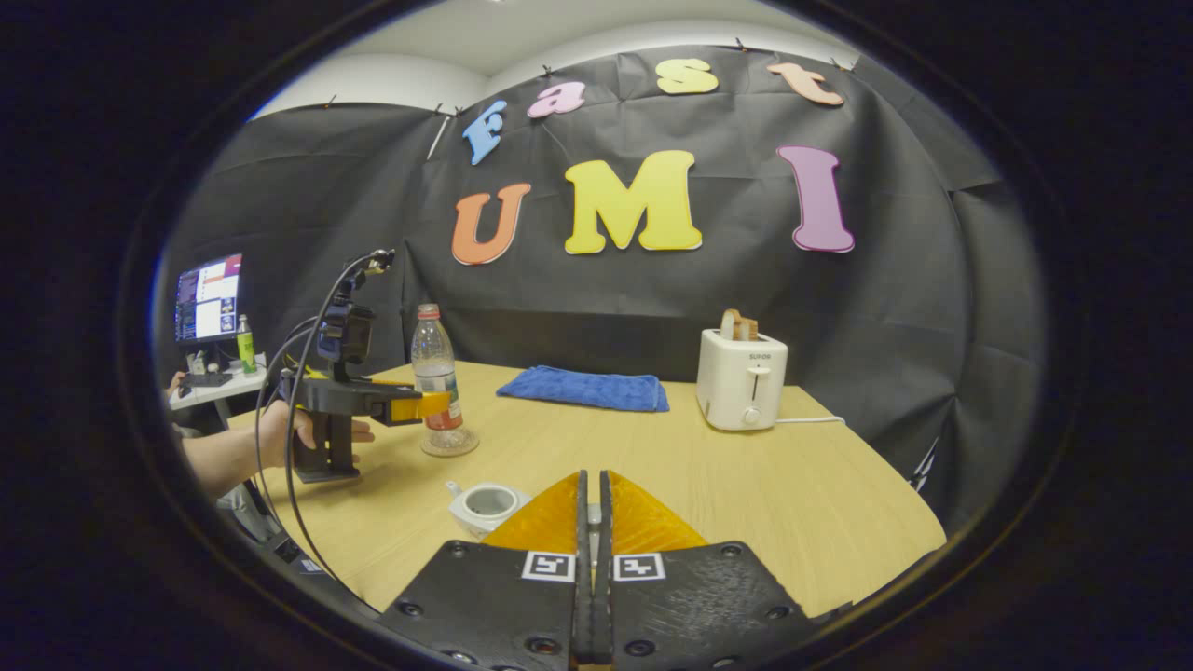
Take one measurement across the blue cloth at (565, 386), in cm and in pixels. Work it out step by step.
Real size ≈ 35.4 cm
Opposite edges: (510, 382), (665, 394)
Apparent size = √((665 − 510)² + (394 − 382)²) = 155 px
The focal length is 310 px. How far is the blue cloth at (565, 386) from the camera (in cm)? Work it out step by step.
Distance from the camera = focal length × real size / apparent size = 310 × 35.4 / 155 = 70.8 cm
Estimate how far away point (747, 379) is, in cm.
43.5
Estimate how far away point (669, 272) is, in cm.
68.1
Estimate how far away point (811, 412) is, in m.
0.51
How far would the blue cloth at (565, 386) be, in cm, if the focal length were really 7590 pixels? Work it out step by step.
Distance from the camera = focal length × real size / apparent size = 7590 × 35.4 / 155 = 1733.5 cm
